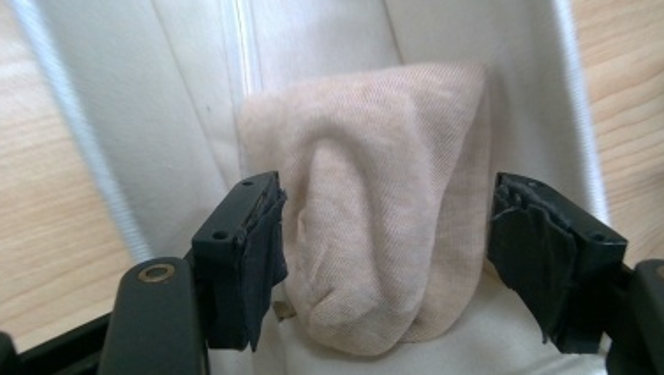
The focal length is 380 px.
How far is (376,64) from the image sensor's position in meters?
0.171

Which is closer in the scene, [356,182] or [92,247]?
[356,182]

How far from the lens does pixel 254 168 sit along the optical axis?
5.79 inches

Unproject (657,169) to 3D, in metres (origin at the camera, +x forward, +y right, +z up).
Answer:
(0.221, 0.197, 0.011)

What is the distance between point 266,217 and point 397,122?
2.11 inches

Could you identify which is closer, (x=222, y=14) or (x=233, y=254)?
(x=233, y=254)

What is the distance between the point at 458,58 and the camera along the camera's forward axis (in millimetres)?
133

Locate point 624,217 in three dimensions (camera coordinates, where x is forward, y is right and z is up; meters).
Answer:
(0.221, 0.176, -0.018)

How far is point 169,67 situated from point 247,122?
3.7 centimetres

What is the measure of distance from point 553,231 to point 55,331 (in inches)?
7.82

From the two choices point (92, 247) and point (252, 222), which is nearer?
point (252, 222)

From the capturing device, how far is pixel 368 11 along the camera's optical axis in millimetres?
168

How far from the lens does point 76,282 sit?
0.169 metres

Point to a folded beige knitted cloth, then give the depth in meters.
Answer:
(381,222), 0.124 meters

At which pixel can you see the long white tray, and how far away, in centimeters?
[178, 117], 13.9 centimeters

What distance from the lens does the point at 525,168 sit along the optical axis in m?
0.102

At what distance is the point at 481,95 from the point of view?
0.121 metres

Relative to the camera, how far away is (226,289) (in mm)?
73

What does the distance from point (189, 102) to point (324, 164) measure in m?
0.068
